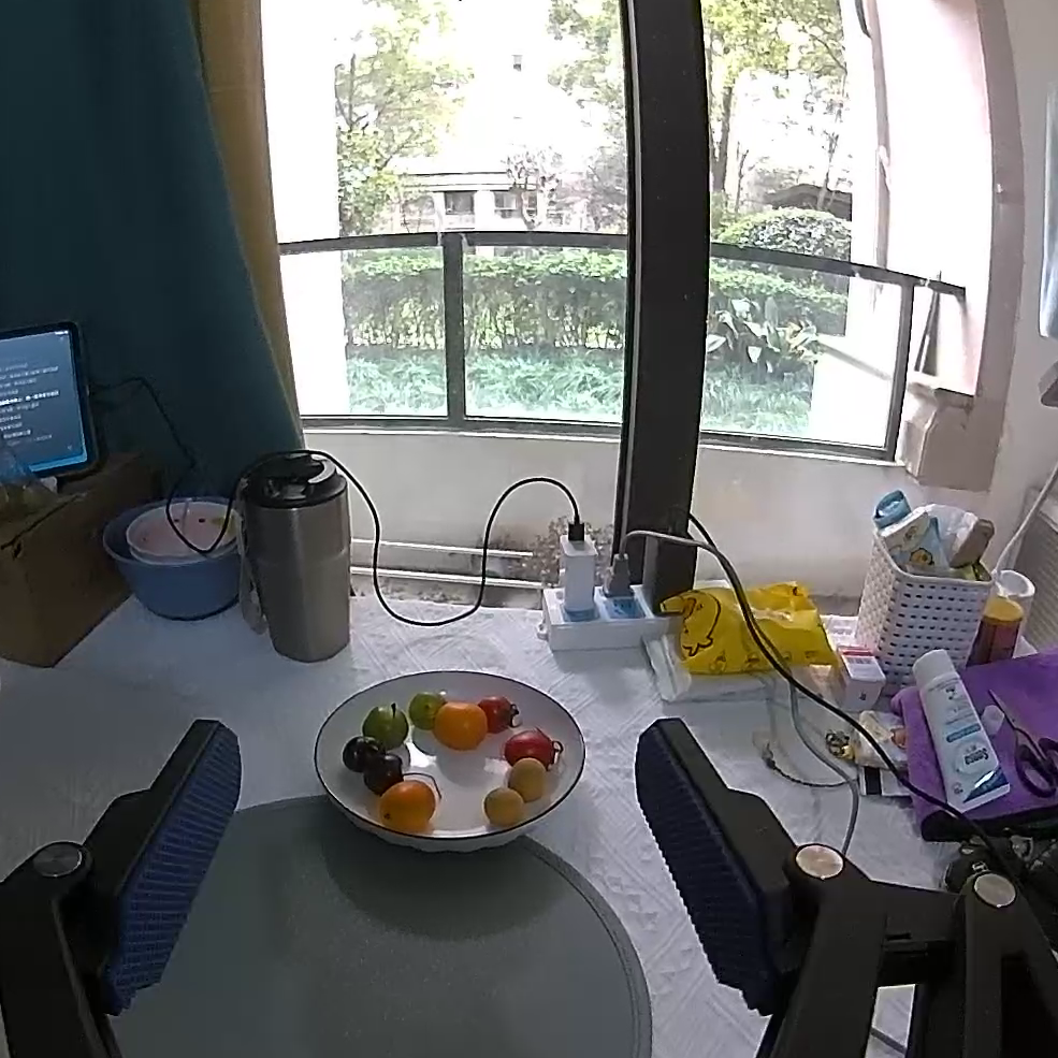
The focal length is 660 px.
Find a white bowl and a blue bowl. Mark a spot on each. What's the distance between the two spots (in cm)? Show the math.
White bowl: pixel (461, 776), depth ≈ 42.8 cm
Blue bowl: pixel (192, 587), depth ≈ 58.7 cm
Offset across the image ≈ 27.0 cm
Depth offset = 58.7 - 42.8 = 15.9 cm
Total distance = √(offset across the image² + depth offset²) = √(27.0² + 15.9²) = 31.3 cm
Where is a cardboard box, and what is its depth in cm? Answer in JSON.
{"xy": [19, 591], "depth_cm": 49.7}
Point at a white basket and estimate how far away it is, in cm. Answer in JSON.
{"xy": [909, 616], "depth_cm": 42.7}
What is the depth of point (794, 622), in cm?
47.7
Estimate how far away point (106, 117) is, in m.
0.502
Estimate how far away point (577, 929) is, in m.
0.314
